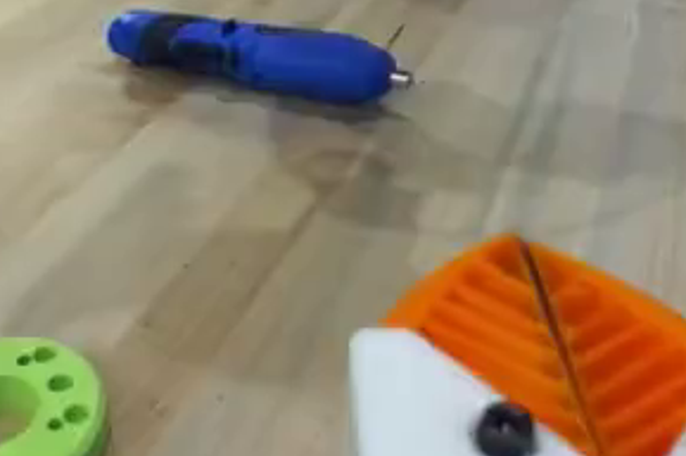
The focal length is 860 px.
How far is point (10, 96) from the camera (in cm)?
59.3
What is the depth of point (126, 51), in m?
0.62
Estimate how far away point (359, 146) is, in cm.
55.2
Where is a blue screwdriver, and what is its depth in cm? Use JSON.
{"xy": [307, 62], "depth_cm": 57.2}
